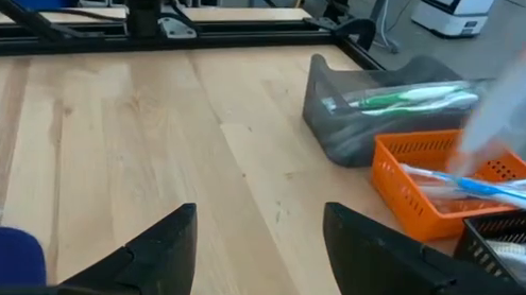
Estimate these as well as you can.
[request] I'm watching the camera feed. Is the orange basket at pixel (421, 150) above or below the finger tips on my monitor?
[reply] Above.
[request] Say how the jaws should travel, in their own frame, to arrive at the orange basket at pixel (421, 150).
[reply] 8.4 inches to the right, 2.9 inches down, 10.8 inches forward.
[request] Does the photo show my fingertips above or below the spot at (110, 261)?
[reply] Above.
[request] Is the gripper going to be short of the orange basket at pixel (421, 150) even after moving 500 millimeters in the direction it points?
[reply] No.
